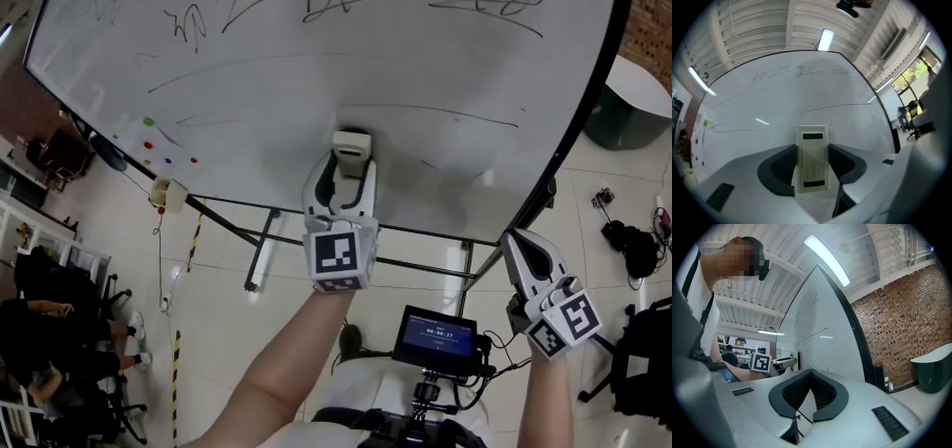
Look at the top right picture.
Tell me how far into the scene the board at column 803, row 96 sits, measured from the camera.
19.8 centimetres.

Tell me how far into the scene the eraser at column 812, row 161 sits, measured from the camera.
8.8 centimetres.

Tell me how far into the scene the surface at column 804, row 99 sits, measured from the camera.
19.3 centimetres.

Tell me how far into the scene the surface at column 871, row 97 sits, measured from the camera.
22.5 centimetres.

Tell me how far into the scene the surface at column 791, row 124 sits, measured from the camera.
15.8 centimetres.

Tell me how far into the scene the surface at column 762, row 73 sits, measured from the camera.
23.8 centimetres.

